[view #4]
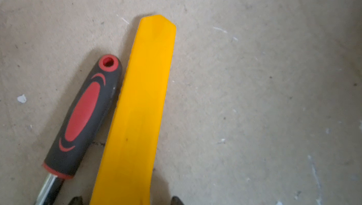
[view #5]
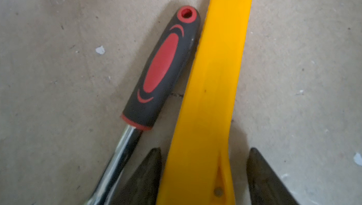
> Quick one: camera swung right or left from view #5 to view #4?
right
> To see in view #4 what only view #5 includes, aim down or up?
down
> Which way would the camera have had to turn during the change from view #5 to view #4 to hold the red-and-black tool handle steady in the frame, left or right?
left
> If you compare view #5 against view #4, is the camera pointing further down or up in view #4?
up
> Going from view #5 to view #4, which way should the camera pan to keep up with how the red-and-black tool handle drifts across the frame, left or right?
left
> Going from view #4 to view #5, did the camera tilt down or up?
down
